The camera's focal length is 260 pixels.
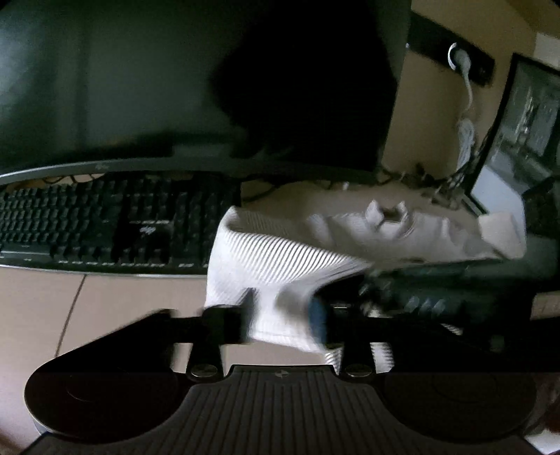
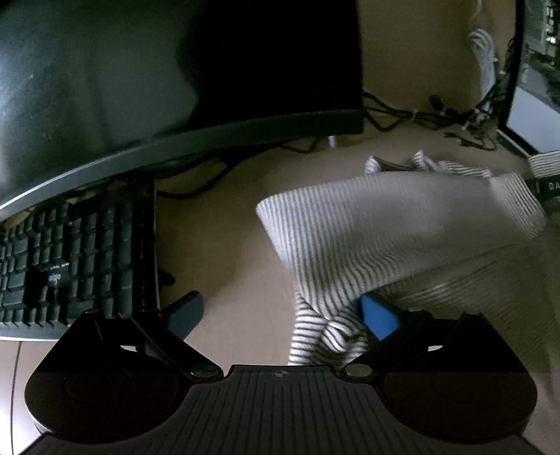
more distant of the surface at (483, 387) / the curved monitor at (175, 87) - The curved monitor at (175, 87).
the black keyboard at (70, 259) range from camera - 16.1cm.
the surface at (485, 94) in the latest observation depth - 33.4cm.
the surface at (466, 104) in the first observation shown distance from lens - 44.3cm.
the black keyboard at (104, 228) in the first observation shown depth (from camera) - 25.6cm.
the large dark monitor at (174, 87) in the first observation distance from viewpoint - 24.4cm.
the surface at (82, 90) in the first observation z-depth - 22.0cm.
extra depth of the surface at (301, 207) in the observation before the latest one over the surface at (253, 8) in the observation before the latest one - 20.4cm.
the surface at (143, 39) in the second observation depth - 13.5cm.
